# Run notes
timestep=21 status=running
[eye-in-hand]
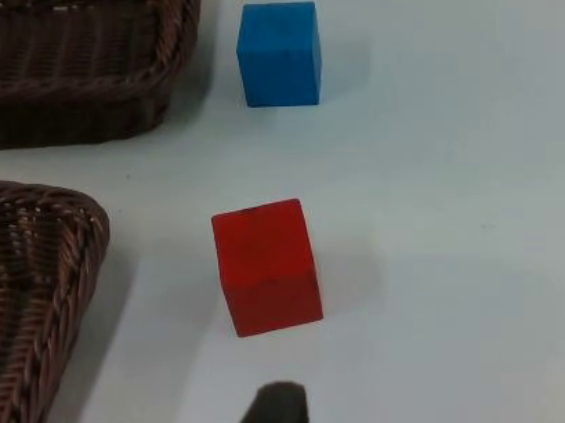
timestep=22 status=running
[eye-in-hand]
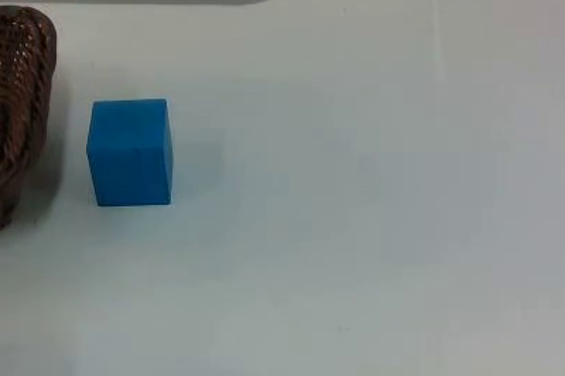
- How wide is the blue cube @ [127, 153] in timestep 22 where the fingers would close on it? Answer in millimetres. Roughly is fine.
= 54
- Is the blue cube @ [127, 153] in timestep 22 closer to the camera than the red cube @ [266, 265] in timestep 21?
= No
